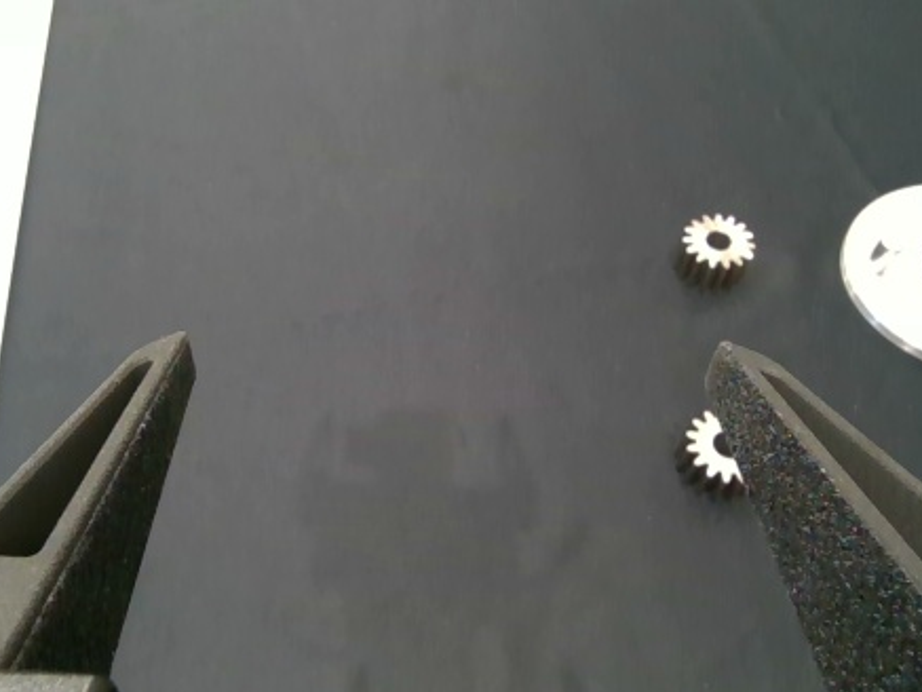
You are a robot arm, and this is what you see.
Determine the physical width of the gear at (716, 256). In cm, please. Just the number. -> 4.2
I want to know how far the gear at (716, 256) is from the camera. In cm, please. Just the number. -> 41.1
